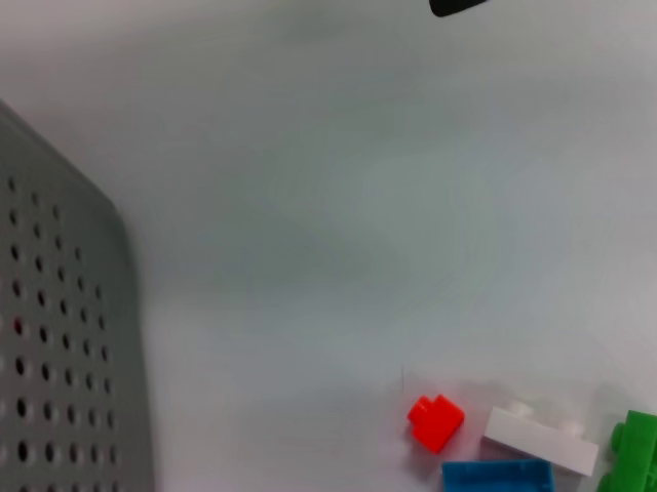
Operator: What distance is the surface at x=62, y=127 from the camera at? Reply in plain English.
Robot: From the viewpoint of this photo, the surface at x=62, y=127 is 26.8 cm away.
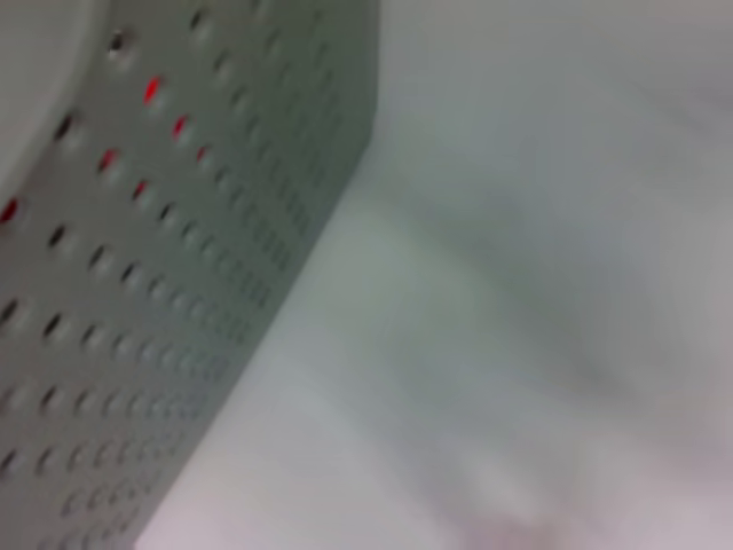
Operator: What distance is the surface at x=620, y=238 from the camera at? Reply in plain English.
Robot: From the viewpoint of this photo, the surface at x=620, y=238 is 20.5 cm away.
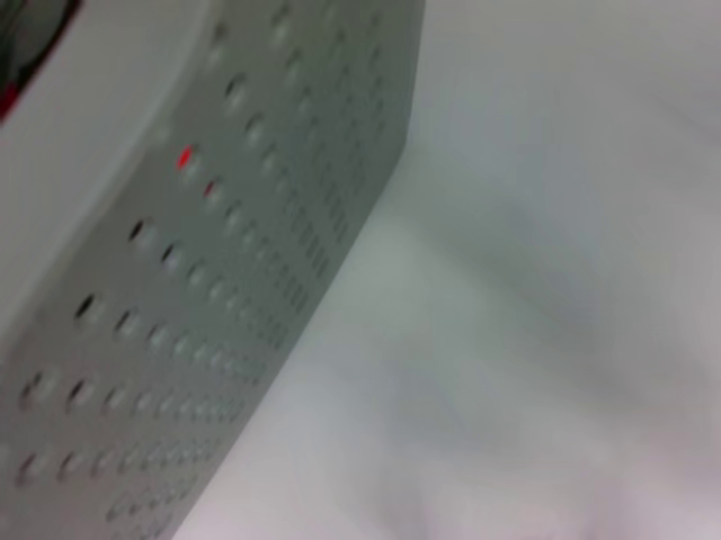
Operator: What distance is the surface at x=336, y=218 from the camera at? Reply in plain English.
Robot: From the viewpoint of this photo, the surface at x=336, y=218 is 16.3 cm away.
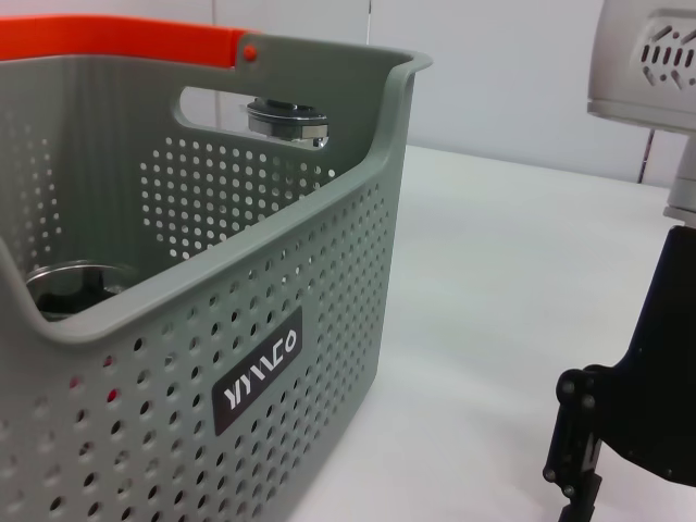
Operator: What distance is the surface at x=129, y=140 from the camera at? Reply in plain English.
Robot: From the viewpoint of this photo, the surface at x=129, y=140 is 43.8 cm away.
